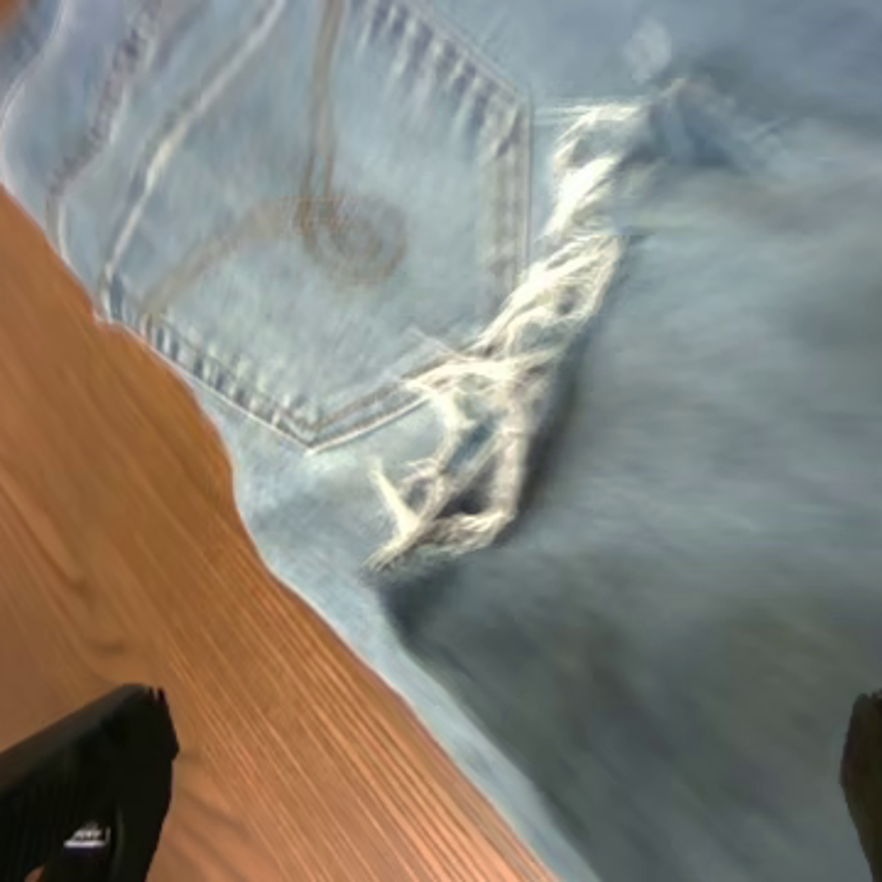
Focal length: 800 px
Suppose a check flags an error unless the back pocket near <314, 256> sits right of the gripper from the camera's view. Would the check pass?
no
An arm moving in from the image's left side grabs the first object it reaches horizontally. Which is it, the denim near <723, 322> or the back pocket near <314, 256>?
the back pocket
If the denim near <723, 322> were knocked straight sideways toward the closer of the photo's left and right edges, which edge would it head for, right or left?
right
